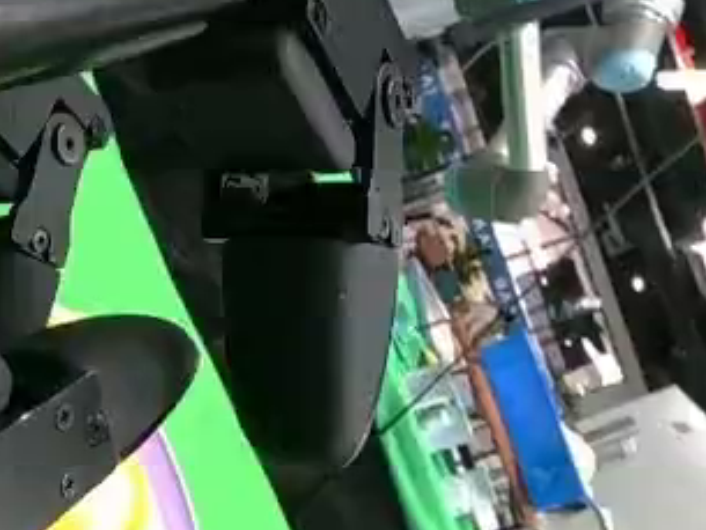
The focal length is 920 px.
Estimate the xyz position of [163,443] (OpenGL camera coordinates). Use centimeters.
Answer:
(-9.2, -8.6, -43.6)

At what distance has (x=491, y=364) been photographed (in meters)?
1.24

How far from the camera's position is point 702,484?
153.3 cm

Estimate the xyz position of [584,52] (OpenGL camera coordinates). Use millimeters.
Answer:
(485, 452, -1956)

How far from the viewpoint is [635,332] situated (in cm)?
688.6

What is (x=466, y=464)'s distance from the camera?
1244 millimetres

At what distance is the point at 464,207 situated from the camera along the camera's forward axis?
189.5cm

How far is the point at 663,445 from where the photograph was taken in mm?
1685

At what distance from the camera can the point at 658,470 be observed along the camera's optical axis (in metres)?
1.60

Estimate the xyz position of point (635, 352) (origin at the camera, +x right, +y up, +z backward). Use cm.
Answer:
(206.3, -64.7, -689.8)

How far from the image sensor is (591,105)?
6586 millimetres

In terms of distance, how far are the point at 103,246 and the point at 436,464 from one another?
0.74m

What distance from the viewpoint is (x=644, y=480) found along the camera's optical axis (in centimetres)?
158.9
